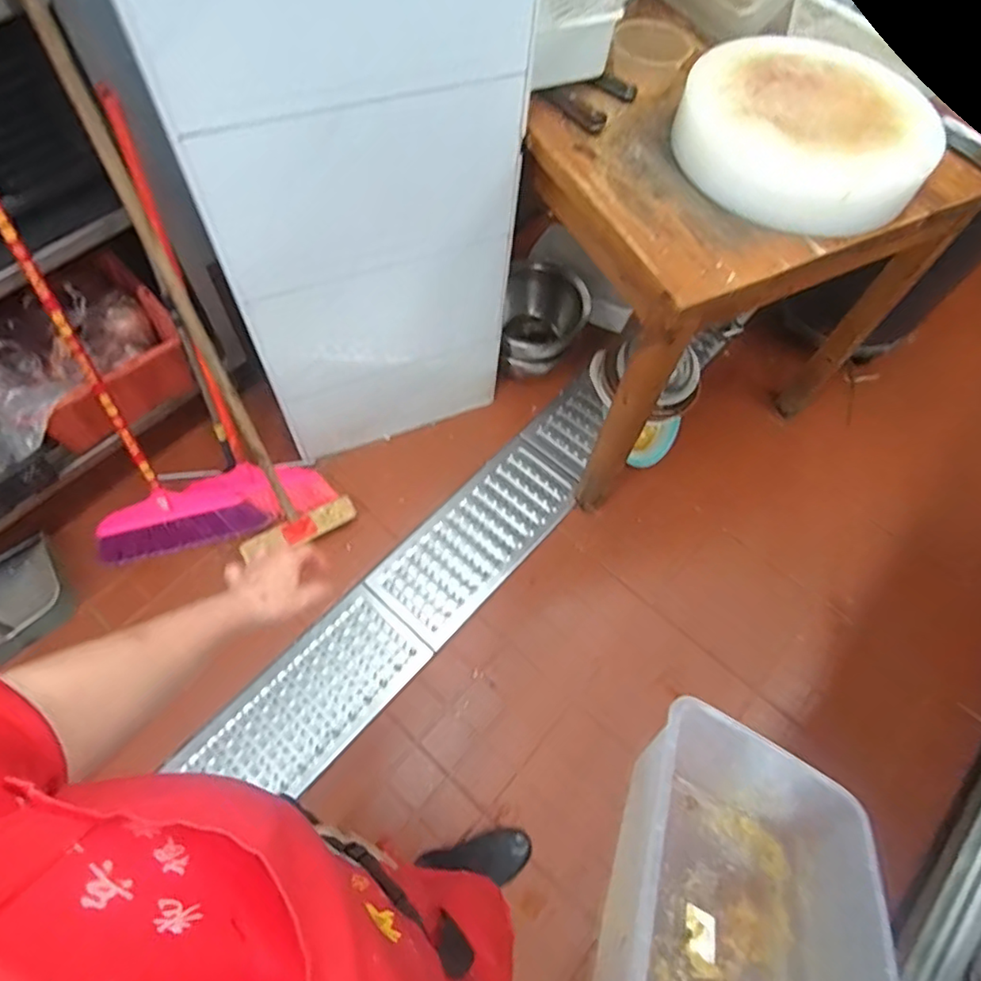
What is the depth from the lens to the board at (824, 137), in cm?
93.0
